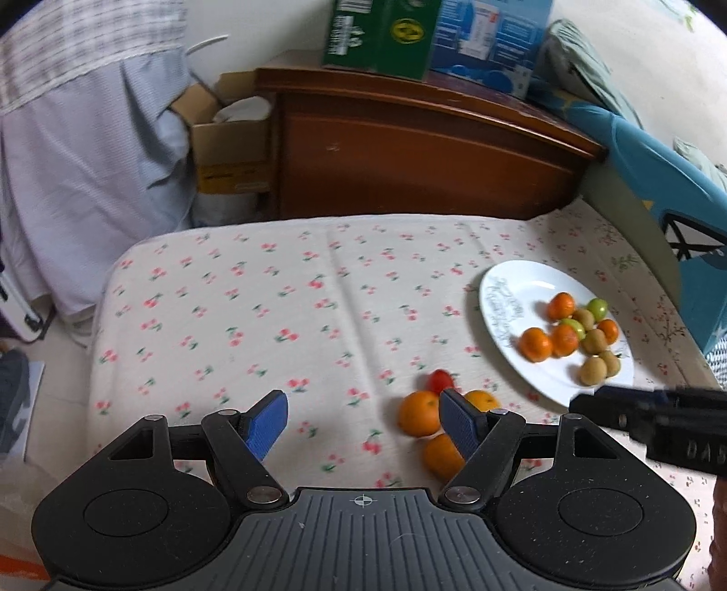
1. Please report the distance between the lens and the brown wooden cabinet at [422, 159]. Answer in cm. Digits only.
40
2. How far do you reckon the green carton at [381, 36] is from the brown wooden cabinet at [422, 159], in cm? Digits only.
17
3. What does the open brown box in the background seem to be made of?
Cardboard
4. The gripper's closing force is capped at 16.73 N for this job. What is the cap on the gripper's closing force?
16.73 N
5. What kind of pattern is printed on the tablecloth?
Floral
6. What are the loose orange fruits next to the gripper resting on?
A cloth-covered table
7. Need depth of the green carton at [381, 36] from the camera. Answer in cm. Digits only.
27
